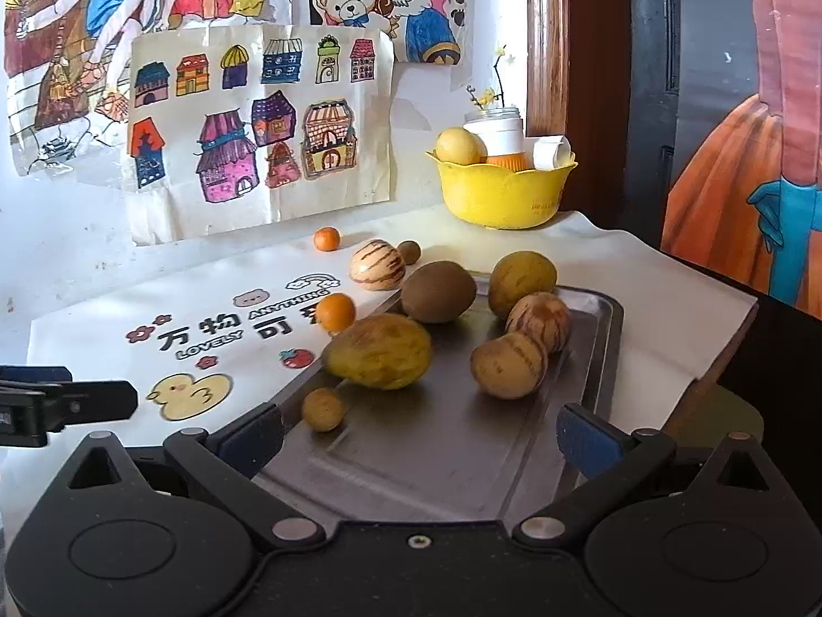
Operator: How far does the camera sit from the white printed cloth in millimeters? Number only.
Robot: 384
Operator: From this photo, how wide is the yellow fruit in millimeters? Number only.
Robot: 58
Operator: Out of the grey metal tray and the yellow bowl, which one is the farther away?
Robot: yellow bowl
